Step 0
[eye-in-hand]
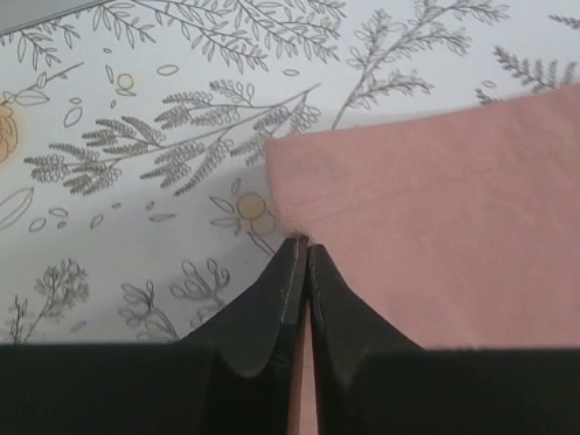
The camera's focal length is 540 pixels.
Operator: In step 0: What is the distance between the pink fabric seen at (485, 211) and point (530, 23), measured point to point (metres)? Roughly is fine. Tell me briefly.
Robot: Just about 0.08 m.
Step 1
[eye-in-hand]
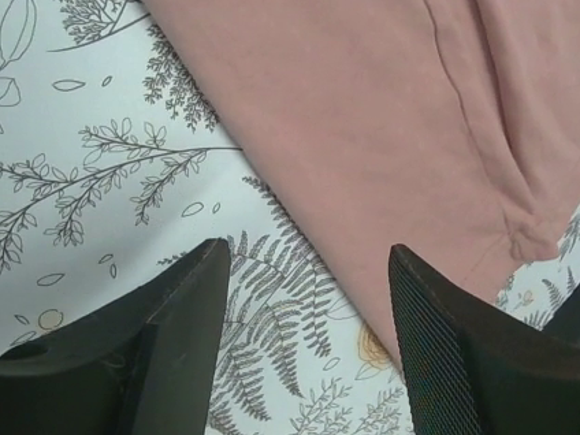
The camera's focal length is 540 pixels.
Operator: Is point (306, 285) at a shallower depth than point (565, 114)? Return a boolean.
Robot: True
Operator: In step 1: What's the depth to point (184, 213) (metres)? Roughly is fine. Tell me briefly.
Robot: Estimated at 0.19 m.
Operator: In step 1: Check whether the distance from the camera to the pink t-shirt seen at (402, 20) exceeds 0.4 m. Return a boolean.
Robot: False
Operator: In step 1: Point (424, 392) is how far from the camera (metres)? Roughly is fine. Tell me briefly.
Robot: About 0.10 m.
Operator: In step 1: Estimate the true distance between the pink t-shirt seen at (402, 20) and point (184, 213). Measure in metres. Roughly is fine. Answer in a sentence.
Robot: That's roughly 0.12 m.
